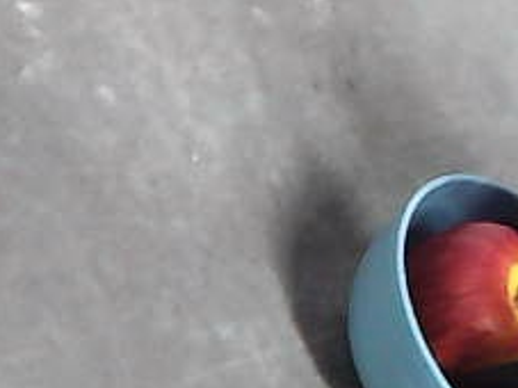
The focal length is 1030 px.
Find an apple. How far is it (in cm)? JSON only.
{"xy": [491, 297], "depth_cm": 37.2}
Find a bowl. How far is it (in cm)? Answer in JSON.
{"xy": [405, 382], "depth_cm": 36.8}
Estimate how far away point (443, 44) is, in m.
0.555
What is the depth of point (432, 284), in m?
0.381
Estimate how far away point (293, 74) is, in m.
0.474
